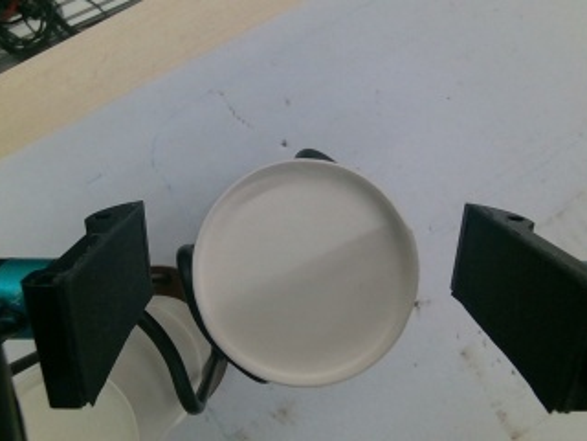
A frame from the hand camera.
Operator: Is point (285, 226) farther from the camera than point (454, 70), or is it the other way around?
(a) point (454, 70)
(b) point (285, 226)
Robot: a
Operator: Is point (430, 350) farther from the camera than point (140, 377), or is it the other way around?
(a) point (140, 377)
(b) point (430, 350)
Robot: b
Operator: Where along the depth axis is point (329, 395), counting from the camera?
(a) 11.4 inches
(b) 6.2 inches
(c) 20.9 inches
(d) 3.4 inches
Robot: a
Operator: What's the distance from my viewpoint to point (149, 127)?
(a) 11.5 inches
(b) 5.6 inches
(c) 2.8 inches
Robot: a
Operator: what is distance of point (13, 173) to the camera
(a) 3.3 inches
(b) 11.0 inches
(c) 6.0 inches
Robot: b
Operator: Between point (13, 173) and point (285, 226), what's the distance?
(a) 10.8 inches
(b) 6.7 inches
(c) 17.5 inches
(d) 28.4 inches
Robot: a
